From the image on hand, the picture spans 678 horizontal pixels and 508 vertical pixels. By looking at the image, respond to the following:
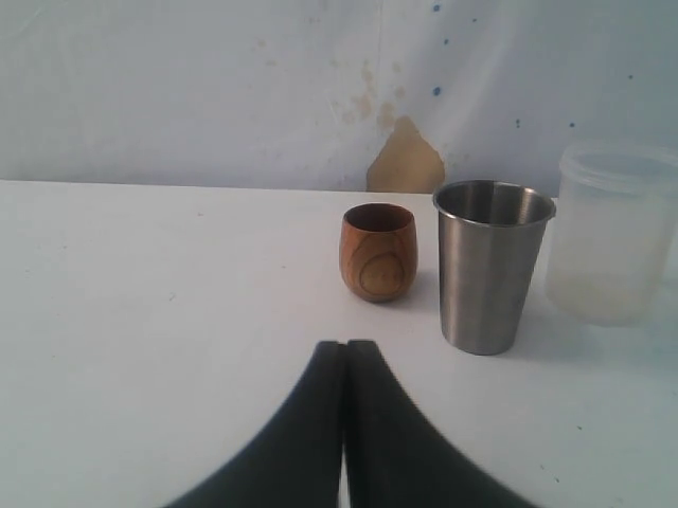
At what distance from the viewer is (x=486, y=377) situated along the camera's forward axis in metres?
0.403

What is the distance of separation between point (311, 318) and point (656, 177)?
30.4cm

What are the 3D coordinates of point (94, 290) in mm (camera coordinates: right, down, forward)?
(-242, 60, 524)

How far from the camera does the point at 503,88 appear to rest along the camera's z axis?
0.702m

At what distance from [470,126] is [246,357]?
471 millimetres

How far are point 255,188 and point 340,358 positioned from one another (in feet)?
2.304

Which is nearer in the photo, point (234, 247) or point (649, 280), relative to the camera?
point (649, 280)

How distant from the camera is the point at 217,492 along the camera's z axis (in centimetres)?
6.2

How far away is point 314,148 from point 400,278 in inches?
13.73

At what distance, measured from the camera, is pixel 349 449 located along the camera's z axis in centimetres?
10.0

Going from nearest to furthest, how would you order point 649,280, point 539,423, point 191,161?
point 539,423
point 649,280
point 191,161

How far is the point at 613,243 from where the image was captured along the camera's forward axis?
1.414ft

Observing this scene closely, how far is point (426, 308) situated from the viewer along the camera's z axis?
48.9cm

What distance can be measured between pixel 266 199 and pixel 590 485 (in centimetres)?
53.5

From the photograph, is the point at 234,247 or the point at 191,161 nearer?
the point at 234,247

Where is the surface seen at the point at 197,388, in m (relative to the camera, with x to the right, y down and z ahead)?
(-0.105, 0.119, 0.393)

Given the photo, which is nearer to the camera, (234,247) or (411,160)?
(234,247)

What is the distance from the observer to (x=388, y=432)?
7.8 centimetres

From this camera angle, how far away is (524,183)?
0.758 metres

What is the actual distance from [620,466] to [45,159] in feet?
2.801

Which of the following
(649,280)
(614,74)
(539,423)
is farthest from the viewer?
(614,74)

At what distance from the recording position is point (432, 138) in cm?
74.3

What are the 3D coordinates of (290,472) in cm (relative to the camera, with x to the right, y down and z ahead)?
(-0.6, 3.1, 6.7)
